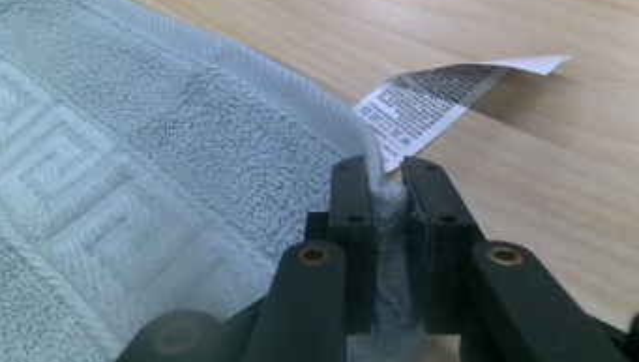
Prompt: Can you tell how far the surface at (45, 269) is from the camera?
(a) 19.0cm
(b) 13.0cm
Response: b

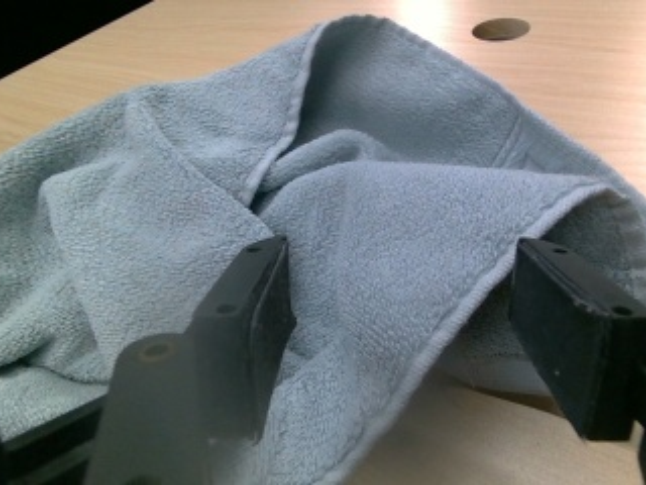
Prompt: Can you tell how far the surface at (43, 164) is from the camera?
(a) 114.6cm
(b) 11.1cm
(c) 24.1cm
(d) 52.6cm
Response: c

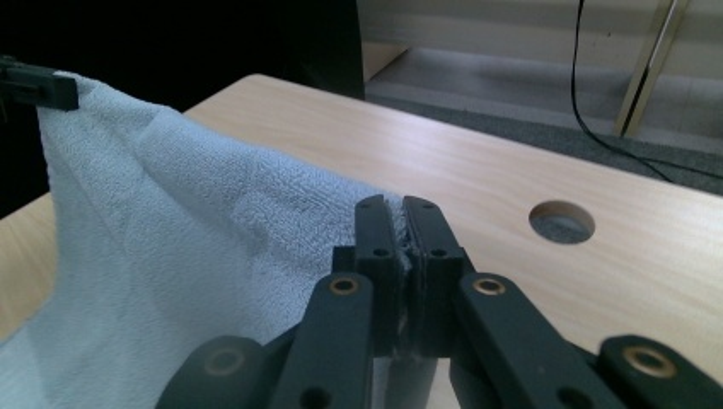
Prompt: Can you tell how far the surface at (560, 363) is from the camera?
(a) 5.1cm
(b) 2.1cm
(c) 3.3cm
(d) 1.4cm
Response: a

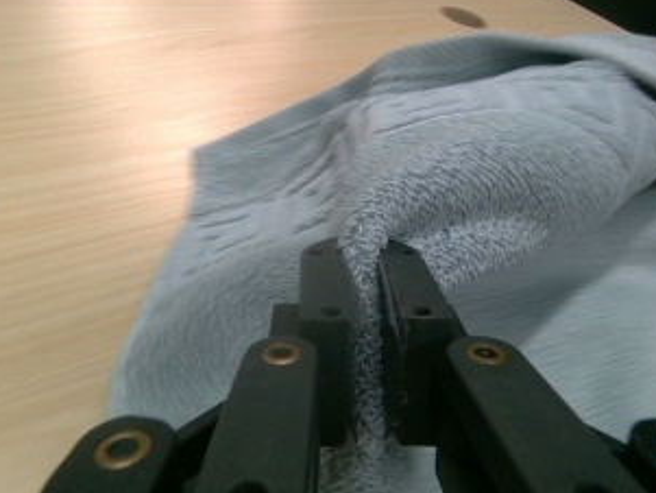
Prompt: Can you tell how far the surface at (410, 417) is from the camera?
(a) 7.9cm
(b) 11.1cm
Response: a

